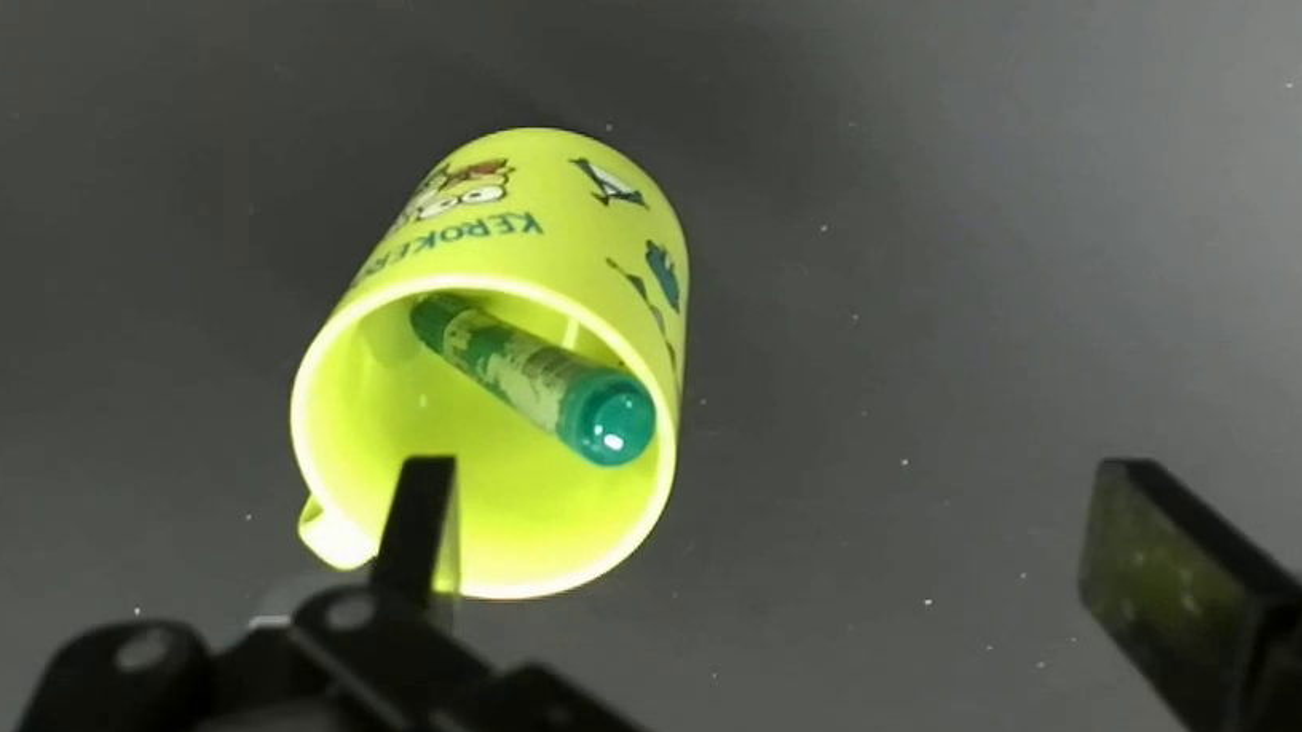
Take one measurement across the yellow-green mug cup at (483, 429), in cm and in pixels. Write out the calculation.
True size ≈ 12.2 cm
Endpoints: (468, 594), (512, 130)
Apparent size = √((512 - 468)² + (594 - 130)²) = 466 px
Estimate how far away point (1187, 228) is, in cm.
31.0
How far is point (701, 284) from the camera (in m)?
0.338
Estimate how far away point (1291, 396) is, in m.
0.331
